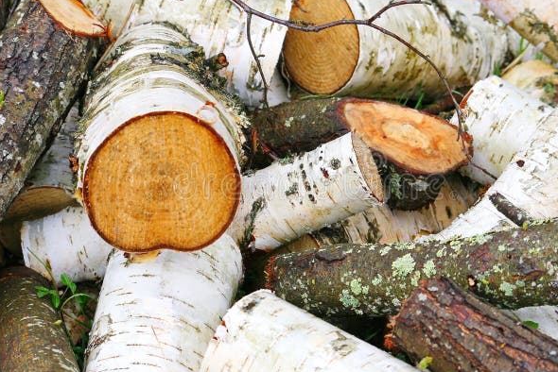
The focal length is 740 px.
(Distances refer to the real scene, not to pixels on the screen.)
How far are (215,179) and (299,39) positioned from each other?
4.06 ft

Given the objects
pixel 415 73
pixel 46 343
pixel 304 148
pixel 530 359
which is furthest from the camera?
pixel 415 73

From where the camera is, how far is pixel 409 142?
9.20ft

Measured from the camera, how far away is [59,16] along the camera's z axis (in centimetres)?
272

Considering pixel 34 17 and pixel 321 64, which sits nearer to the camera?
pixel 34 17

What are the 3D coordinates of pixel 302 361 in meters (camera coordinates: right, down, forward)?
(0.06, 0.47, 2.01)

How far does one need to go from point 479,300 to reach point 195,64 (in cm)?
137

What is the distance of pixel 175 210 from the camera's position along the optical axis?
88.6 inches

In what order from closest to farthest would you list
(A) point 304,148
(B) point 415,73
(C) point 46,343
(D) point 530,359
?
(D) point 530,359, (C) point 46,343, (A) point 304,148, (B) point 415,73

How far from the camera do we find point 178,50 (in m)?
2.77

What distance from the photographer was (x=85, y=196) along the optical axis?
222 centimetres

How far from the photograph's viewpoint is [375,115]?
9.34 ft

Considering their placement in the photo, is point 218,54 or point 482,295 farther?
point 218,54

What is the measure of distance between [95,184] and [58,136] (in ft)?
2.98

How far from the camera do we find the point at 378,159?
2.71m

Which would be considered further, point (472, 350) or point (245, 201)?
point (245, 201)

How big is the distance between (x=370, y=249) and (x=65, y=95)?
122 cm

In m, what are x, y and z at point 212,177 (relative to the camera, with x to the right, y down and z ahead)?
(-0.20, -0.02, 2.24)

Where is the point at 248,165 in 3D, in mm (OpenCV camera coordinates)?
(-115, -77, 2791)

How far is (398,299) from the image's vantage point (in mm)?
2249

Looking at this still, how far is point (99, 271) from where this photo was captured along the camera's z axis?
283 centimetres

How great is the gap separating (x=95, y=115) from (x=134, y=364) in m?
0.81

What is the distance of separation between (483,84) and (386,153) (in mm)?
625
